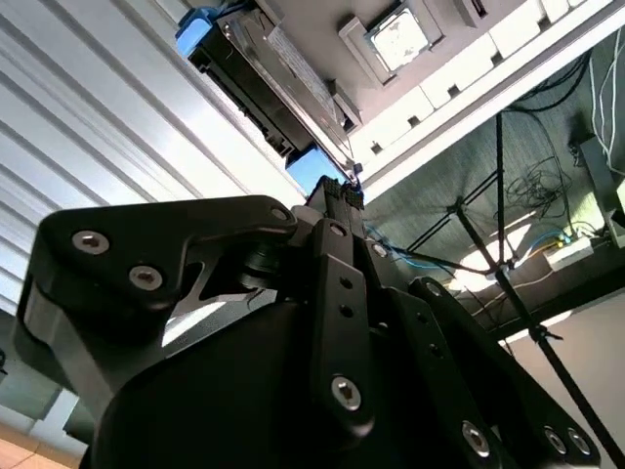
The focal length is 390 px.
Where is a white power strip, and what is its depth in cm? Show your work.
Pixel: (561, 258)
Edges: (548, 261), (590, 246)
Apparent size = √((590 - 548)² + (261 - 246)²) = 45 px
Real size ≈ 15.3 cm
Depth = focal length · real size / apparent size = 390 · 15.3 / 45 = 132.6 cm
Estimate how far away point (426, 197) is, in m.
1.309
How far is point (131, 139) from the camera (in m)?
0.342
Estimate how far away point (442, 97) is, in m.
0.326
